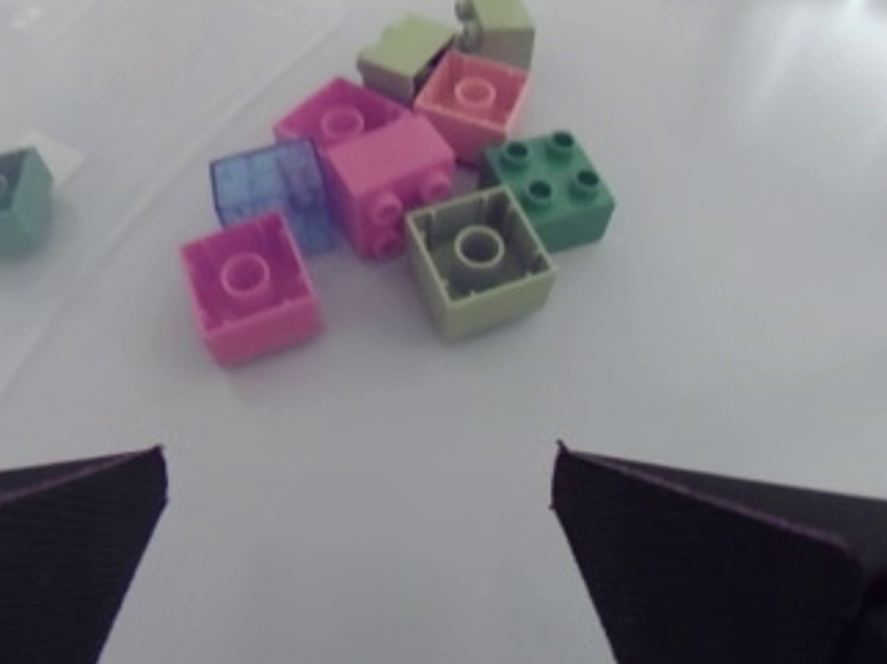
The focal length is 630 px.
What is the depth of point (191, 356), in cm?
17.8
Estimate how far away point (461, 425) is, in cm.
16.2
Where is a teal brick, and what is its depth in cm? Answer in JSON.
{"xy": [1, 210], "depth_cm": 18.8}
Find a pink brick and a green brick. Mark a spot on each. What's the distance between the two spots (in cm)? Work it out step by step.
Pink brick: pixel (257, 307), depth ~ 16.5 cm
Green brick: pixel (544, 172), depth ~ 17.9 cm
Gap in the image plane ~ 9.2 cm
Depth gap = 17.9 - 16.5 = 1.4 cm
Straight-line distance = sqrt(gap in the image plane**2 + depth gap**2) = sqrt(9.2**2 + 1.4**2) = 9.3 cm
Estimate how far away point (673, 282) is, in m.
0.18
